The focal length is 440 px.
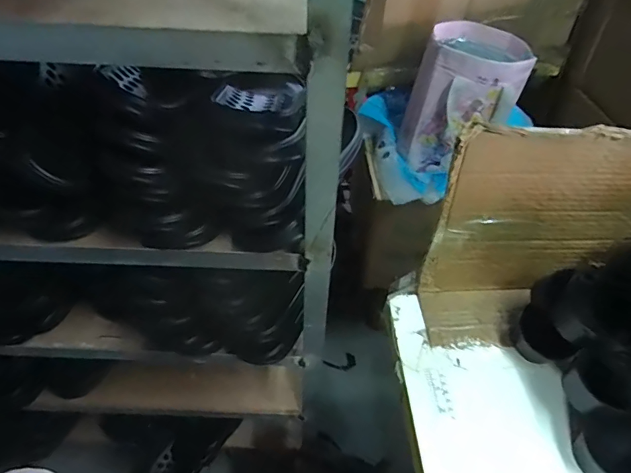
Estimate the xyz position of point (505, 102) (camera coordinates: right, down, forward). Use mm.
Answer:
(342, -242, 790)

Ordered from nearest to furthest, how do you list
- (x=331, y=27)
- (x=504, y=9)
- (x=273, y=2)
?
(x=331, y=27)
(x=273, y=2)
(x=504, y=9)

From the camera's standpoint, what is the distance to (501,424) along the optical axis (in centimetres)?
48.4

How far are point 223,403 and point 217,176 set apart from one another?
563mm

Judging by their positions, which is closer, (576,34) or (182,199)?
(182,199)

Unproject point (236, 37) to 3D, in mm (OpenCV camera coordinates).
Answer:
(-55, -140, 307)

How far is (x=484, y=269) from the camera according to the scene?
58.7 cm

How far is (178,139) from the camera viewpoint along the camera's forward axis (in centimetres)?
43.1

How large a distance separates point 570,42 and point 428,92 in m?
0.45

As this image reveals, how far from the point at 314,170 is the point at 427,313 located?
294 mm

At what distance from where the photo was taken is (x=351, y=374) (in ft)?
4.07

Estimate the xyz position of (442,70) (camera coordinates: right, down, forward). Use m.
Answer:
(0.225, -0.294, 0.778)

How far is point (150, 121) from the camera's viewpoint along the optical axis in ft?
1.38

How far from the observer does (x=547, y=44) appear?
3.317 feet

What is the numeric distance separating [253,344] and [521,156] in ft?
1.38

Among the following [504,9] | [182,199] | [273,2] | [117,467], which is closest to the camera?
[273,2]

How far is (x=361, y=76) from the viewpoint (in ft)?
3.20

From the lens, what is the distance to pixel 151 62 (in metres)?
0.32

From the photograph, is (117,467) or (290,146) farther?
(117,467)

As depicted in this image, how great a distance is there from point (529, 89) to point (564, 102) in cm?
9.8

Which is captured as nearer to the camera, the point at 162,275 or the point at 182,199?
the point at 182,199

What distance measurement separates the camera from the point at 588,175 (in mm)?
505

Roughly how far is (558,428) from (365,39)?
30.86 inches
